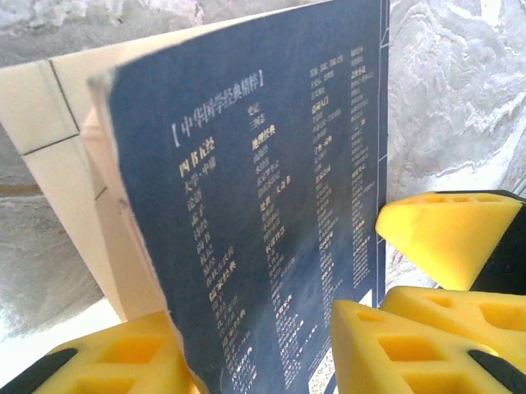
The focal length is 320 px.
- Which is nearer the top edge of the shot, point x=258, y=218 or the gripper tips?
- point x=258, y=218
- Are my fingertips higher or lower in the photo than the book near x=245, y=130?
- lower
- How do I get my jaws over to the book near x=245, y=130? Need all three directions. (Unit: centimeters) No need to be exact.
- 1 cm to the left, then 5 cm up, then 0 cm back
